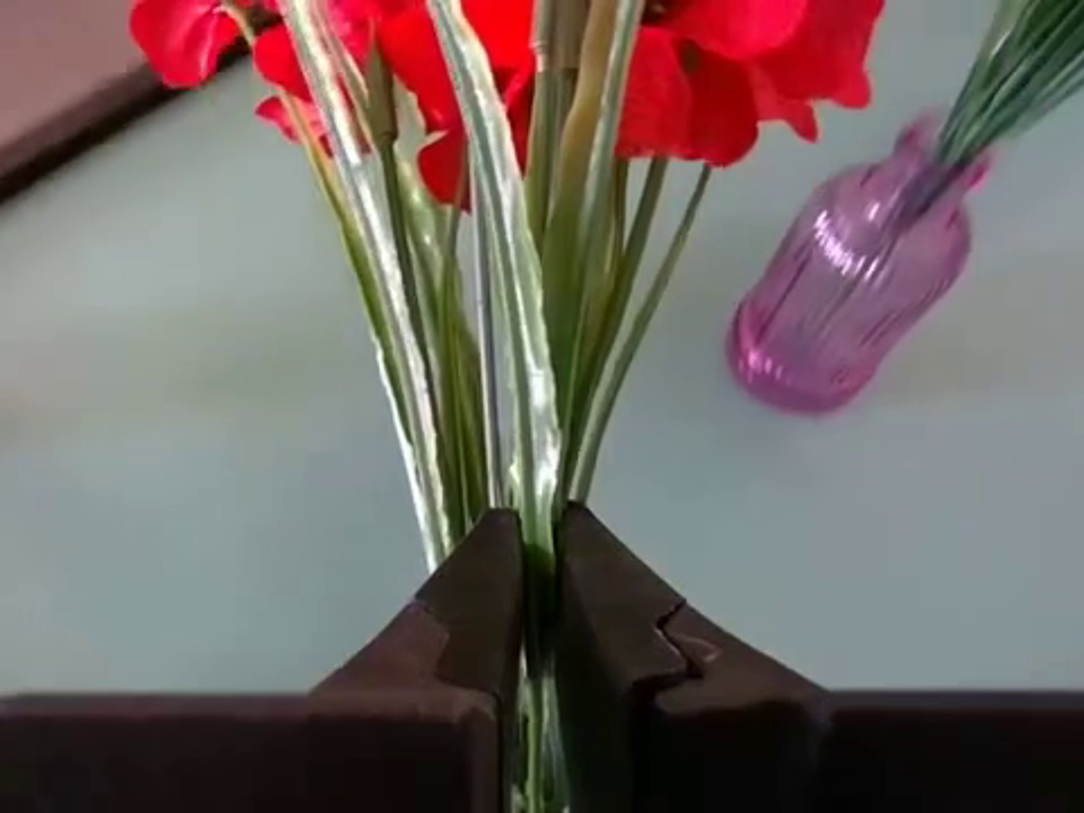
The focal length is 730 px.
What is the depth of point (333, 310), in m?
0.357
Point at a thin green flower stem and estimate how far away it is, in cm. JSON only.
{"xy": [665, 267], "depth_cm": 35.8}
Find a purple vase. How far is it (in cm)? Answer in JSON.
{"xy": [870, 258], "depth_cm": 25.7}
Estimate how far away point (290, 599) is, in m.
0.294
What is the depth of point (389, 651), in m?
0.065
